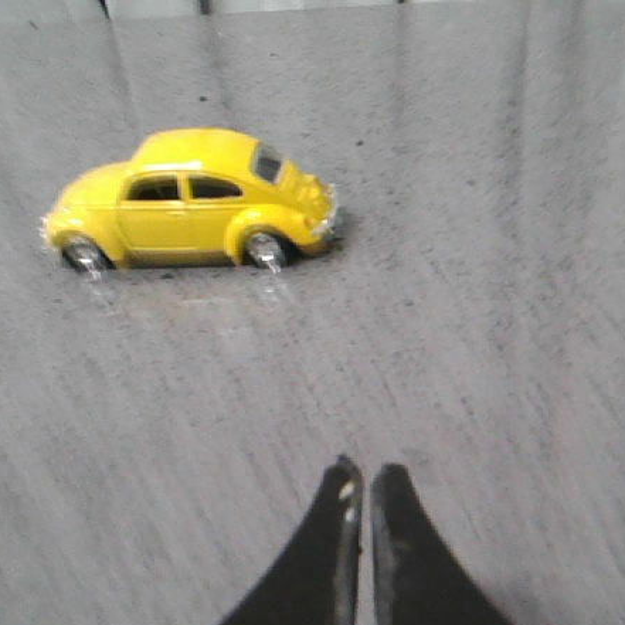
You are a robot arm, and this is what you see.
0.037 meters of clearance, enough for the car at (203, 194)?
nope

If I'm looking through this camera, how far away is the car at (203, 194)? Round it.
Around 25 centimeters.

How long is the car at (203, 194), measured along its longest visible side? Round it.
It's 11 centimeters long.

